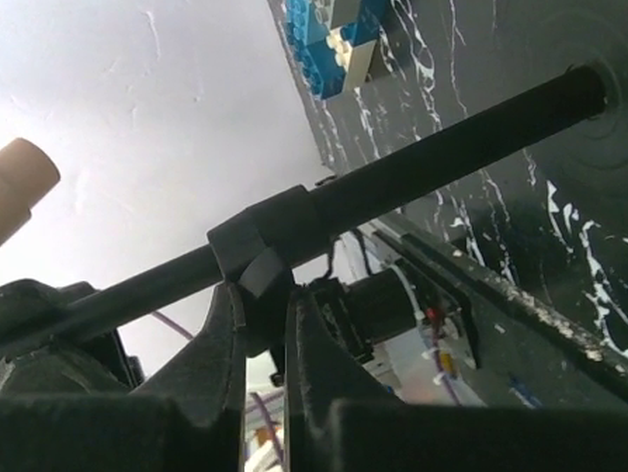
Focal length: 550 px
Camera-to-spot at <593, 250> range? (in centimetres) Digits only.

24.8

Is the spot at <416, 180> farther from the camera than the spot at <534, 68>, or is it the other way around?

spot at <534, 68>

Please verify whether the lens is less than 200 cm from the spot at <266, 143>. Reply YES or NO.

YES

